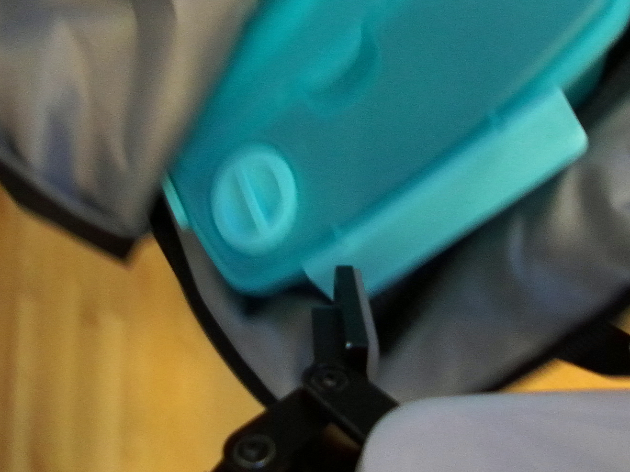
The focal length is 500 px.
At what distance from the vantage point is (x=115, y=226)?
0.728ft

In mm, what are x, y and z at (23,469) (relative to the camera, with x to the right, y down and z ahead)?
(-253, 203, 421)

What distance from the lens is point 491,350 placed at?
17.3cm

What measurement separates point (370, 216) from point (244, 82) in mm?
83

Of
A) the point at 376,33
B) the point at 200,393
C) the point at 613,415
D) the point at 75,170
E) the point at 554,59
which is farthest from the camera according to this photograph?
the point at 200,393

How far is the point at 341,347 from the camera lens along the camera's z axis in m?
0.119

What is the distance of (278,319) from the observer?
0.213 meters

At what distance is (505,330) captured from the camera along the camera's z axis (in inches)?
6.82

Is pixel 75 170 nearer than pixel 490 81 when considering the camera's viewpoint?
No

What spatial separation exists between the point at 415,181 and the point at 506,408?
4.23 inches

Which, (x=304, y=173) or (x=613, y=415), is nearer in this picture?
(x=613, y=415)

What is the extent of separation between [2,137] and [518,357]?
0.223 m

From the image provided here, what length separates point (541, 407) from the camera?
0.260ft

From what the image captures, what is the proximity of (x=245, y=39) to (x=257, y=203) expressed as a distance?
7.2 cm

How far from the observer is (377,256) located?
0.606 ft

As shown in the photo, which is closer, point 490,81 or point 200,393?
point 490,81

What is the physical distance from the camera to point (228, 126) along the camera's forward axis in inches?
8.52

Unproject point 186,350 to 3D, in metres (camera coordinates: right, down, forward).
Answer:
(-0.090, 0.080, 0.348)

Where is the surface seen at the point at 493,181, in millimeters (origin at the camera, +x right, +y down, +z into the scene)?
(59, -18, 171)

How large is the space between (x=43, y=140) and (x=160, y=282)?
0.171 meters

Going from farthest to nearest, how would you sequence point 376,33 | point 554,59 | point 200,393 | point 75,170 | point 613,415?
point 200,393
point 75,170
point 376,33
point 554,59
point 613,415

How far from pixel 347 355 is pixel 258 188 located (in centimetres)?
10.6

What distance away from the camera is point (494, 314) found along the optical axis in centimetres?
17.6
